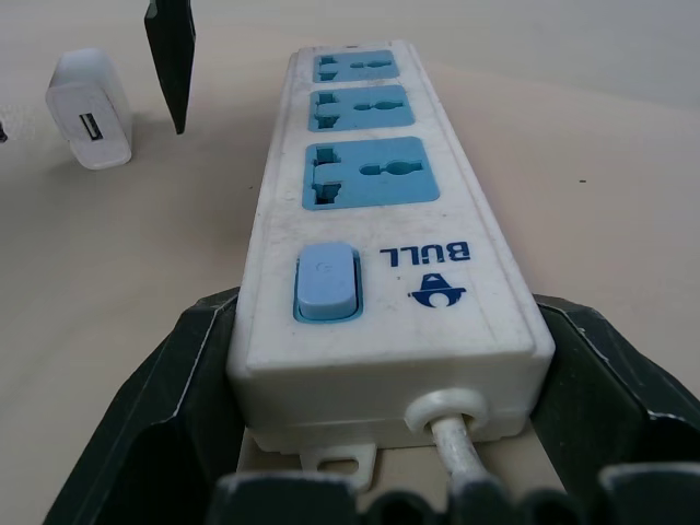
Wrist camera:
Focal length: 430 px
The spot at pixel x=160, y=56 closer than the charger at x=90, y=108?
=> Yep.
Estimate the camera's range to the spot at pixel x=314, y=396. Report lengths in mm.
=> 74mm, roughly.
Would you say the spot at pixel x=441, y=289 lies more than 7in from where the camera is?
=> Nope.
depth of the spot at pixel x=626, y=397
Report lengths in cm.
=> Around 6.0cm.
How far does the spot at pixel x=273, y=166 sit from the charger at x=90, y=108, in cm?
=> Just about 11.6cm.
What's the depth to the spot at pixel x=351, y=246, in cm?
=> Around 9.1cm.
